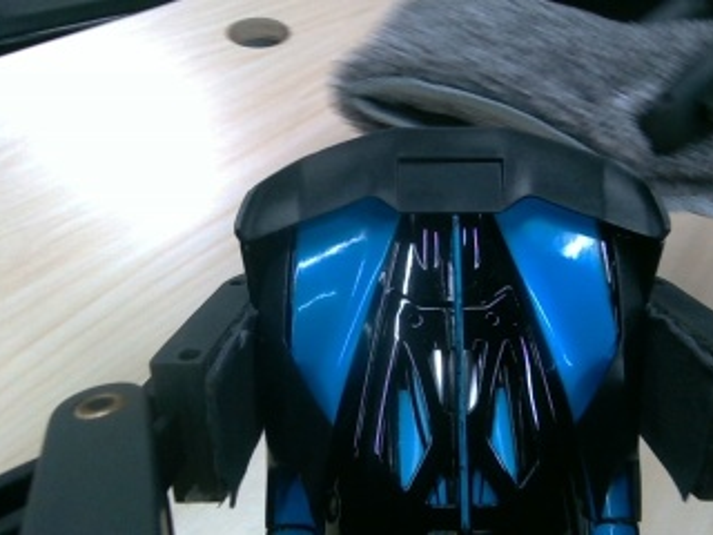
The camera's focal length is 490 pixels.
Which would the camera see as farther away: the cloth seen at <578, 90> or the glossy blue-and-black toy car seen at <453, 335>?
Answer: The cloth
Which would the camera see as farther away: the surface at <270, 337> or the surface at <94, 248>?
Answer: The surface at <94, 248>
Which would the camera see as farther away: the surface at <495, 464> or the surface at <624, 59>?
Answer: The surface at <624, 59>
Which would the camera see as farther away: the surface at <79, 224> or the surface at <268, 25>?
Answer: The surface at <268, 25>
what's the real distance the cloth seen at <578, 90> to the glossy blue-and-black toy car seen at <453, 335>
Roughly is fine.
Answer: 105 millimeters
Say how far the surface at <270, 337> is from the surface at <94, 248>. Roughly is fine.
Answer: 215 millimeters
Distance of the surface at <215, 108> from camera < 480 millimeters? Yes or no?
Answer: Yes
